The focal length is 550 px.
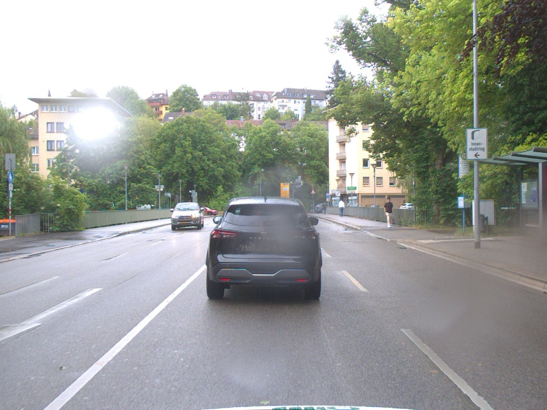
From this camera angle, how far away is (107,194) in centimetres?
7282

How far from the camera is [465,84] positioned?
2011 cm

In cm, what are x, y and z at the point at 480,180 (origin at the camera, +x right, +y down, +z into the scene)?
(862, -96, 2273)

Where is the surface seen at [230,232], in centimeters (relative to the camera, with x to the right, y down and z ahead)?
(-62, 38, 800)

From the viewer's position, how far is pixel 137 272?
12.9 meters

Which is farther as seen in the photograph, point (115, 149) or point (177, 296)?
point (115, 149)

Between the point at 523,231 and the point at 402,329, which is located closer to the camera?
the point at 402,329

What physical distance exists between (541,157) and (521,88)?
5.63 metres

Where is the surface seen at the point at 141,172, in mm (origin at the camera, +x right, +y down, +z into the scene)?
(-18094, -4214, 75976)

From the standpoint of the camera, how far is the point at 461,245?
658 inches

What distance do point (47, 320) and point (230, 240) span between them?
267 centimetres

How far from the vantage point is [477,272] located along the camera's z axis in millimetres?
12555

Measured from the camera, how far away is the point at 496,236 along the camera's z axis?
65.8 ft

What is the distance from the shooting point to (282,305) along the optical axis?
320 inches

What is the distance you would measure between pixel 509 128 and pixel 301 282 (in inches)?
689

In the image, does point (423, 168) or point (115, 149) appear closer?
point (423, 168)

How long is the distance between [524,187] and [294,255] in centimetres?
1554

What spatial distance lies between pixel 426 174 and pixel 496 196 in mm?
6857

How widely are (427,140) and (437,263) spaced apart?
1760 centimetres

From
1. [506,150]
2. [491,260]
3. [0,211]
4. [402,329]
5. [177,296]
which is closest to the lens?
[402,329]

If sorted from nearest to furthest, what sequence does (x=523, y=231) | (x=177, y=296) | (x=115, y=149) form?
1. (x=177, y=296)
2. (x=523, y=231)
3. (x=115, y=149)

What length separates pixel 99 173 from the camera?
77502mm

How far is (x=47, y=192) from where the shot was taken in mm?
29551
